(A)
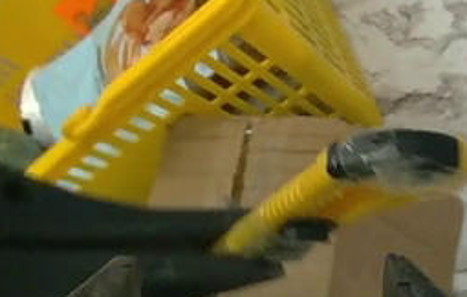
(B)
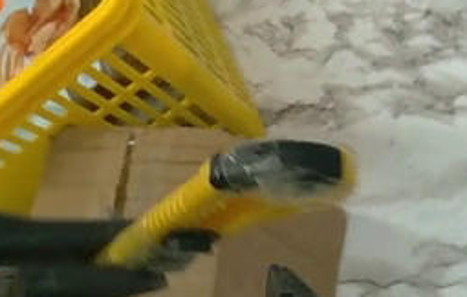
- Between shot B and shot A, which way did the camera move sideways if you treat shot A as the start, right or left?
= right
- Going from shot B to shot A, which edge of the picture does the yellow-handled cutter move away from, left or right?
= left
